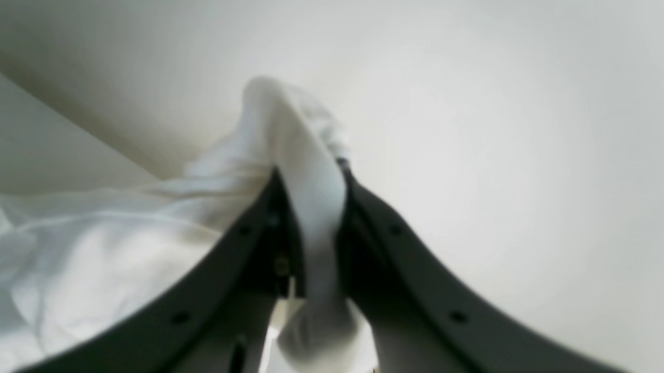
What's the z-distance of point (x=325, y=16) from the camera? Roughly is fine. ~16 in
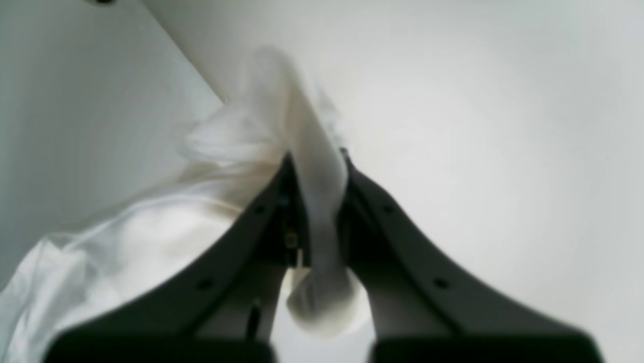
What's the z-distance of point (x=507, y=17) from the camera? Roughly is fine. ~14 in
